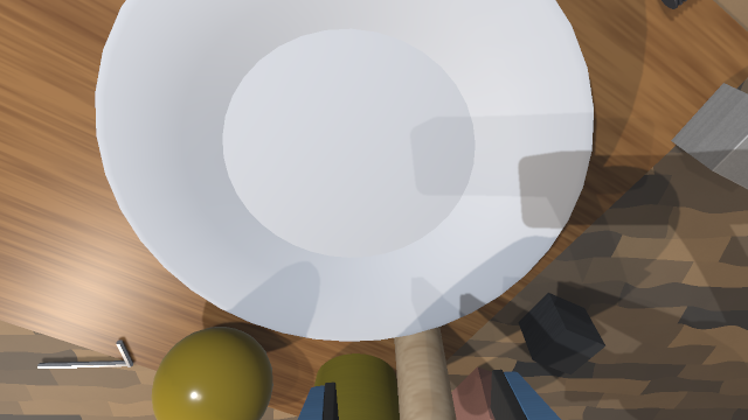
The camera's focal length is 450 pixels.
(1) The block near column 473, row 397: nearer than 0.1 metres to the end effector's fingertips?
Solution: Nope
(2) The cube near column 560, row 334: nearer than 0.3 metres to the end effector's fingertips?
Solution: Yep
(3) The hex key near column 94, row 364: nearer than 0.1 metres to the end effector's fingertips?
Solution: Nope
